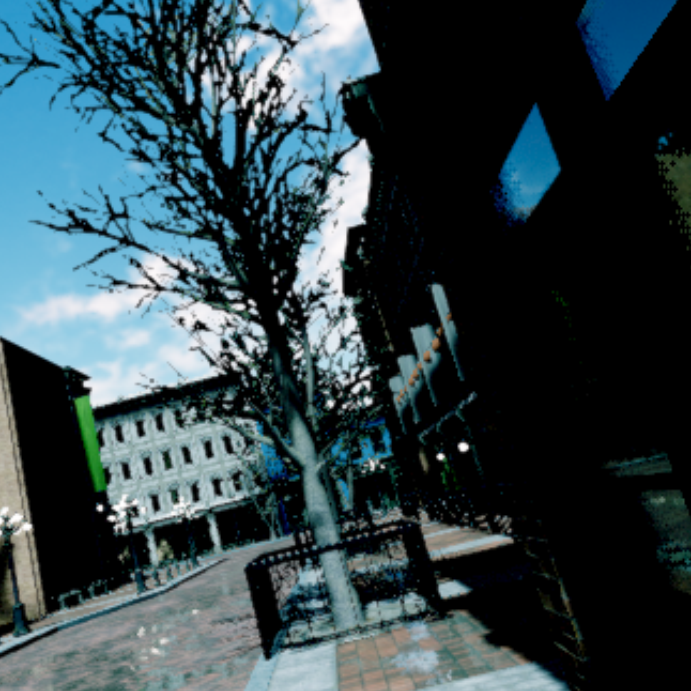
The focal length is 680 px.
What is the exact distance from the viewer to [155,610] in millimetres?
17933

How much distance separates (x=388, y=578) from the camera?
40.0 ft

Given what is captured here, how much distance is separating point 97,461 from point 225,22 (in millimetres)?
30068

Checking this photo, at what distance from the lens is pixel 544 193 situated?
11.0 ft

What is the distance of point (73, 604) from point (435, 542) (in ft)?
64.0

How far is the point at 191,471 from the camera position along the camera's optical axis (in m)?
52.5

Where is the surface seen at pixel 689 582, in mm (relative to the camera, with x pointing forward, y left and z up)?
(3303, -1540, -1091)

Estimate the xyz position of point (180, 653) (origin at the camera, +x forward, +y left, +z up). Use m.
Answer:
(10.06, 2.54, -4.71)

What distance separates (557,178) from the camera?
3170 millimetres

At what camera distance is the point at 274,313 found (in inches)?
366

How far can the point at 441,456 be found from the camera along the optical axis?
94.7 feet

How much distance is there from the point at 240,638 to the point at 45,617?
703 inches

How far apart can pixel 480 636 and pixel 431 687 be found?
57.9 inches

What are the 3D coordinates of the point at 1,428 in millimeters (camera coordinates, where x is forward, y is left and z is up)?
(27115, 14542, -3545)

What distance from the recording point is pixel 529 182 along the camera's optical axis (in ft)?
12.2

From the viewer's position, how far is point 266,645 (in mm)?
7392
